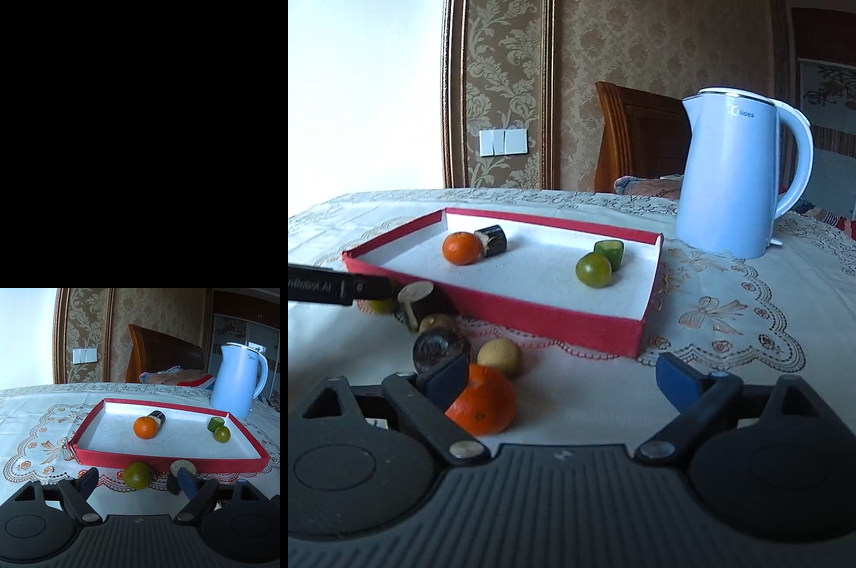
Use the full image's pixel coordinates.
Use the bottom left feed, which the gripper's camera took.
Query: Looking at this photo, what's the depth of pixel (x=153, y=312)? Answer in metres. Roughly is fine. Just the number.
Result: 1.27
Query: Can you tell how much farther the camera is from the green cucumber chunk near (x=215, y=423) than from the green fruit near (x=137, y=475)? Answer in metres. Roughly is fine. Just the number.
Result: 0.15
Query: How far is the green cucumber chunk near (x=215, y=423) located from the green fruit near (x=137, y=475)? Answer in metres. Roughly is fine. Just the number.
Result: 0.23
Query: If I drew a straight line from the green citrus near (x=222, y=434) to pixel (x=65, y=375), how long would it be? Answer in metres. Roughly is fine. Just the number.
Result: 0.86
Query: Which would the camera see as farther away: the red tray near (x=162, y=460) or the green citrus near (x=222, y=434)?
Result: green citrus
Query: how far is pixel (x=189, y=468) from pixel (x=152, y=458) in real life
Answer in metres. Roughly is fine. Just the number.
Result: 0.05
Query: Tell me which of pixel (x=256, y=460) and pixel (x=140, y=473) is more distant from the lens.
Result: pixel (x=256, y=460)
